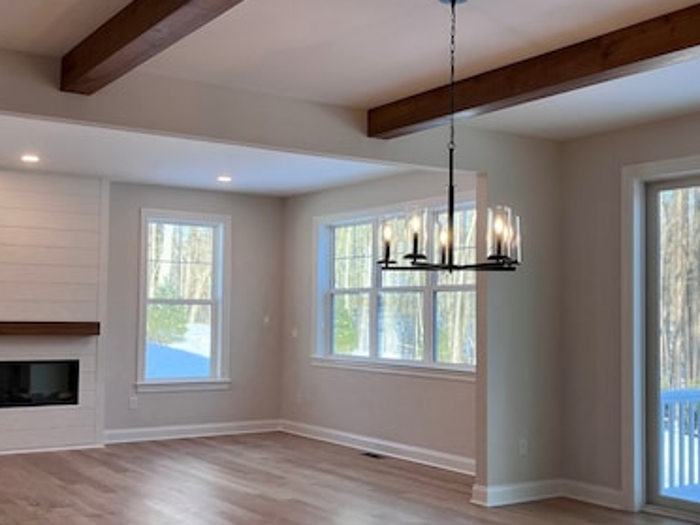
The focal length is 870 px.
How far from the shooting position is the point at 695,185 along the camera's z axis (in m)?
5.64

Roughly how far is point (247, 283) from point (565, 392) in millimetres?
4153

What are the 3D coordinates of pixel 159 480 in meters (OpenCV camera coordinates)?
(-1.46, 1.67, 6.63)

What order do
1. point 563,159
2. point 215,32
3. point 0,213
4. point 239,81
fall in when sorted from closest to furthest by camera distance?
point 215,32, point 239,81, point 563,159, point 0,213

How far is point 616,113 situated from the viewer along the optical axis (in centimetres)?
554

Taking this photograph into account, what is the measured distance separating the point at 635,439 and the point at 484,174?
2.05m

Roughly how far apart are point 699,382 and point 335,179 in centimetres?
394

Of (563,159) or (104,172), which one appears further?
(104,172)

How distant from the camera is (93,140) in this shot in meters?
6.45

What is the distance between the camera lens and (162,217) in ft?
29.2

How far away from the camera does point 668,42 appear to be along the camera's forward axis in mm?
3884

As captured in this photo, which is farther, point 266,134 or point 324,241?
point 324,241

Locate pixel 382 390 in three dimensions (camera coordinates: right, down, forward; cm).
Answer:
(31, 119, 809)

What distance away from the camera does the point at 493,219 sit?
3957 millimetres

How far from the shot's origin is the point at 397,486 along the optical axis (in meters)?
6.52

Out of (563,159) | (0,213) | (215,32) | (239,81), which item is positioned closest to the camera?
(215,32)

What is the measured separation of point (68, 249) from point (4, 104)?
399cm

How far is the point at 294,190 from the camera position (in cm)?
915

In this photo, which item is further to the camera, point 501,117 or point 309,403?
point 309,403

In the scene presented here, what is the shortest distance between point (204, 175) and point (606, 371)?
4140 millimetres

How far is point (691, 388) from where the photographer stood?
18.5ft

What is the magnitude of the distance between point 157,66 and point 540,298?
3129 mm

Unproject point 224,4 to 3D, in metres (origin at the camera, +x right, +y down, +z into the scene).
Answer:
(-0.47, -0.97, 3.28)
